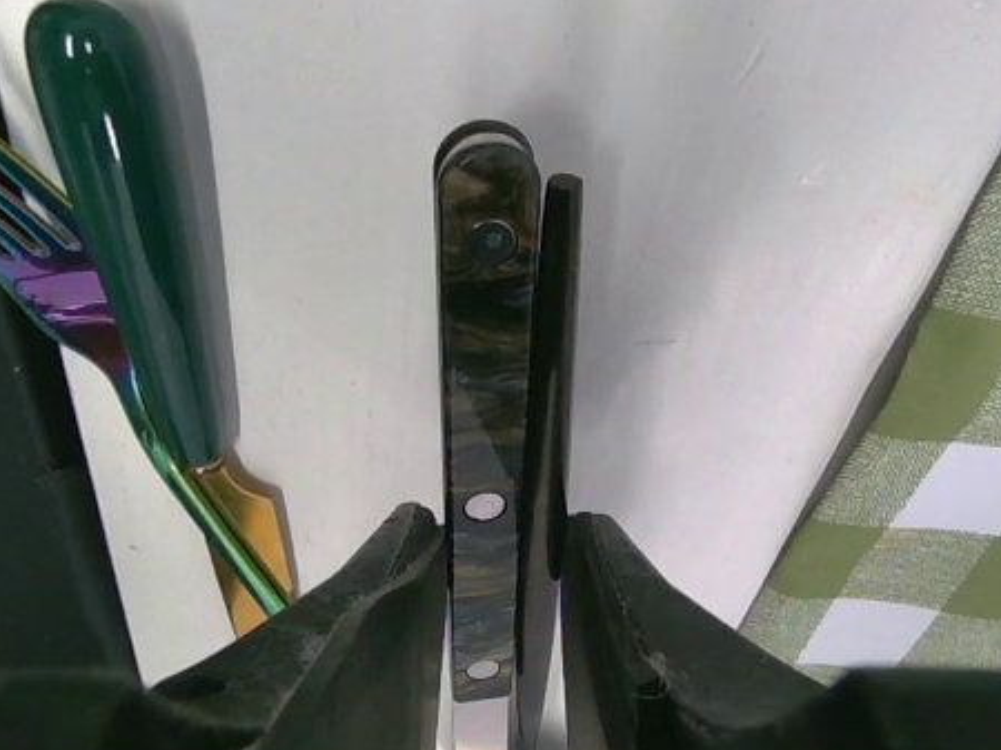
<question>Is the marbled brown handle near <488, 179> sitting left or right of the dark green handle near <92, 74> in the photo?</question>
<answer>Right.</answer>
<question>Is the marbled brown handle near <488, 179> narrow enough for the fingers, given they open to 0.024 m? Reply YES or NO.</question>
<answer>YES.</answer>
